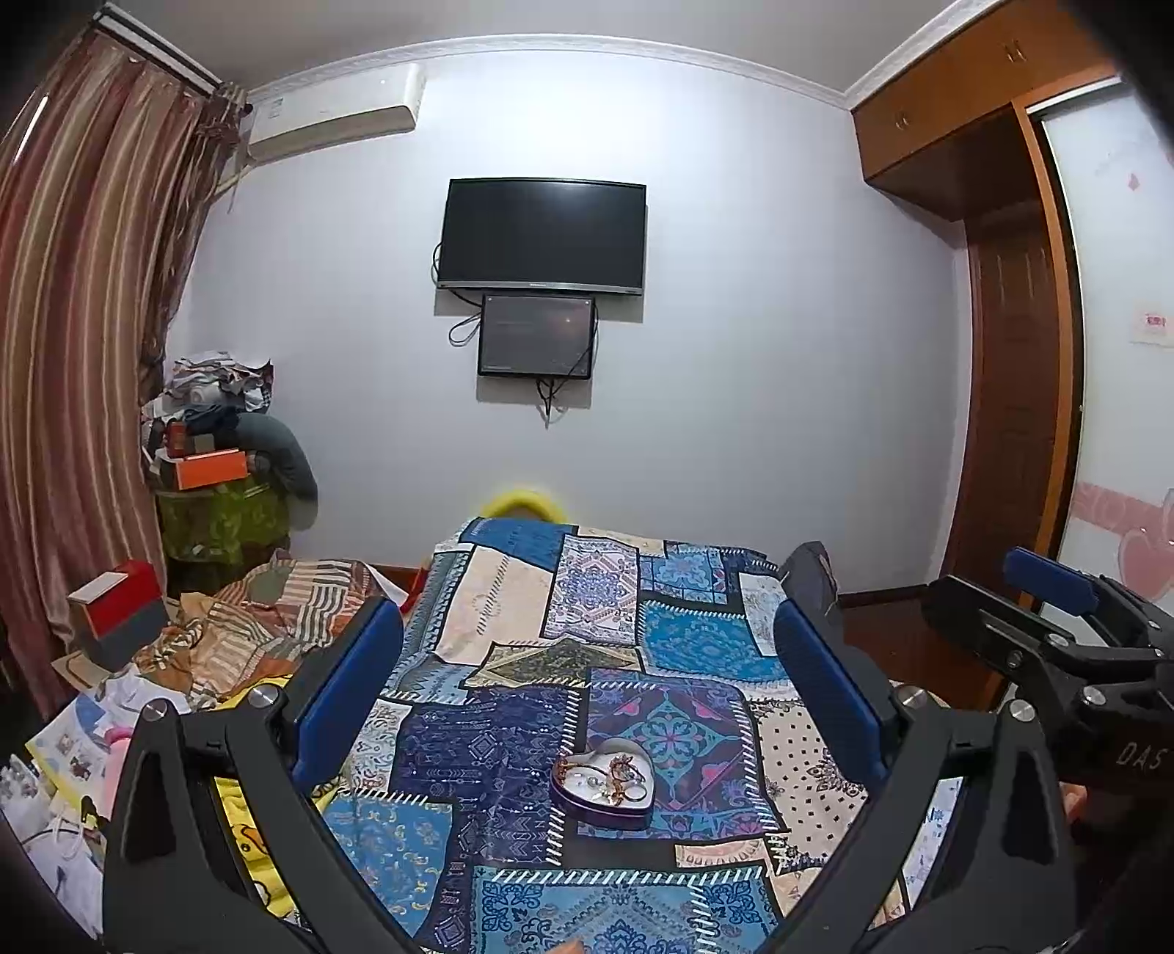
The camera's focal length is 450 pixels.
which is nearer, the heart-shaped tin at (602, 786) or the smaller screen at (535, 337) The heart-shaped tin
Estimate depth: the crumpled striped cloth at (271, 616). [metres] 0.842 m
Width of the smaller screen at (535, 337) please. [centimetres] 38.6 cm
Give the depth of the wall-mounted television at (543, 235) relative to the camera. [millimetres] 1418 mm
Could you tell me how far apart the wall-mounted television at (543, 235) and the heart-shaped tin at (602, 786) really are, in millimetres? 1564 mm
